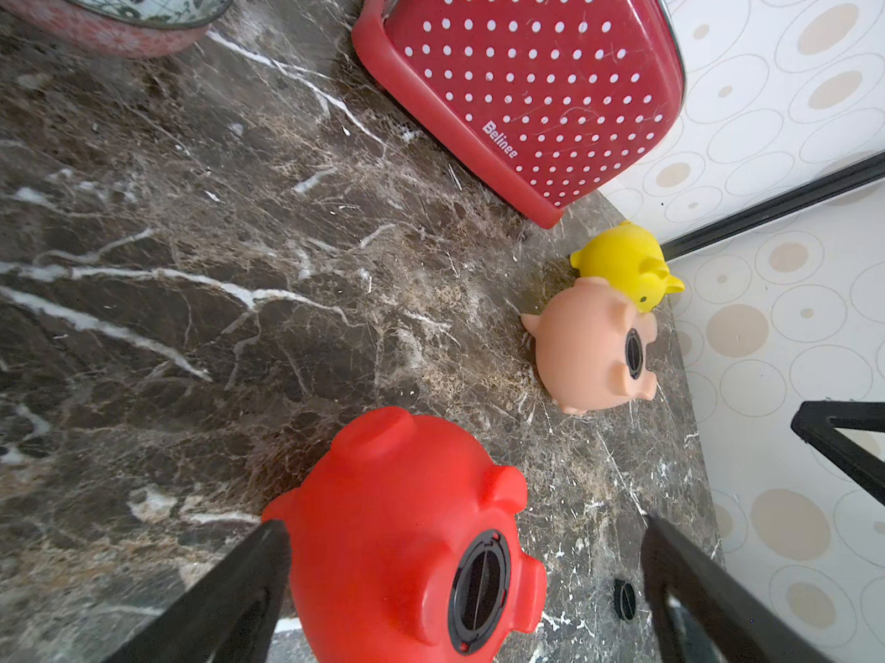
Query: If the camera photo were rotated 360 degrees, which side of the red piggy bank near (x=418, y=581) would the yellow piggy bank near (x=621, y=256) appear on: left or right?
Result: Right.
Query: Should a planner that only sees the left half of the picture be able to grasp the peach-pink piggy bank near (x=592, y=332)?
Result: No.
Query: Counting sideways only, which of the red piggy bank near (x=418, y=581) or the yellow piggy bank near (x=621, y=256) sits farther from the left side of the frame?
Result: The yellow piggy bank.
Query: In a NumPy image array indexed as img[row, col] with row 0 at the top, is the row index of the yellow piggy bank near (x=621, y=256) larger than that of the red piggy bank near (x=418, y=581)?
Result: No.
Query: Suppose a radar at the camera lens pinged once. Would the echo off the yellow piggy bank near (x=621, y=256) arrive before the echo off the red piggy bank near (x=418, y=581)?
Result: No.
